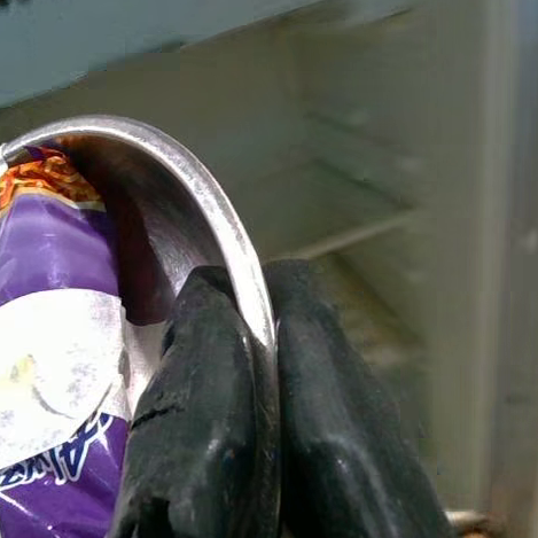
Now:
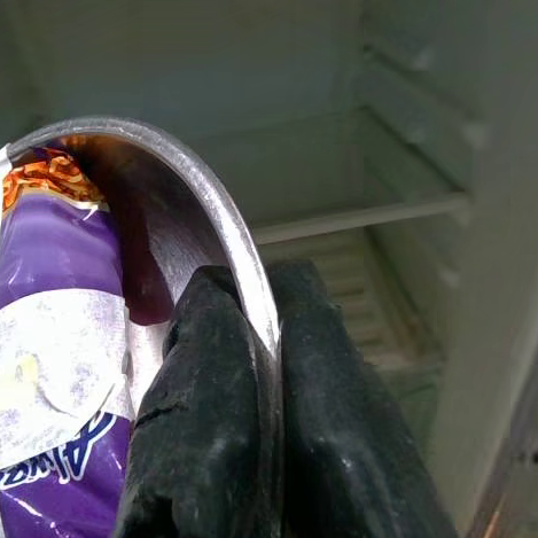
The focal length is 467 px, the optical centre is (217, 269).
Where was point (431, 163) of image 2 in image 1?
[379, 192]
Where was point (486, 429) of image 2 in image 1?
[472, 397]
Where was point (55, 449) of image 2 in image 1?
moved
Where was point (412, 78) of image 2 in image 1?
[350, 130]
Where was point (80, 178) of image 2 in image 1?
moved
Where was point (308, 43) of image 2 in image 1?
[261, 114]
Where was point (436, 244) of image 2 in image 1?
[397, 255]
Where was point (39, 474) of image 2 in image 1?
moved
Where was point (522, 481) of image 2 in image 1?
[509, 431]
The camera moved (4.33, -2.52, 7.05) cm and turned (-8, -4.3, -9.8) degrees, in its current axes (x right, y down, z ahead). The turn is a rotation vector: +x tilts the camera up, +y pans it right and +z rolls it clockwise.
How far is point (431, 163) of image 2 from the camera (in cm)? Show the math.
Same point in image 1: (379, 192)
Lens distortion: small
With the camera's turn undone = (379, 192) rotated by (8, 4.3, 9.8) degrees = (442, 154)
Parallax in x = 442 - 431 = 11 px
Pixels from centre = 442 - 217 = 225 px
Depth = (focal length * move right - pixels from centre * move ahead) / parallax = (467 * 4.33 - 225 * 7.05) / 11 = (2022.11 - 1586.25) / 11 = 435.86 / 11 = 39.6 cm
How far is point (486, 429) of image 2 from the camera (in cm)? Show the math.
Same point in image 1: (472, 397)
Lens distortion: small
With the camera's turn undone = (472, 397) rotated by (8, 4.3, 9.8) degrees = (489, 378)
Parallax in y = 378 - 429 = -51 px
Pixels from centre = 378 - 269 = 109 px
Depth = (focal length * move down - pixels from centre * move ahead) / parallax = (467 * (-2.52) - 109 * 7.05) / (-51) = (-1176.84 - 768.45) / (-51) = -1945.29 / (-51) = 38.1 cm
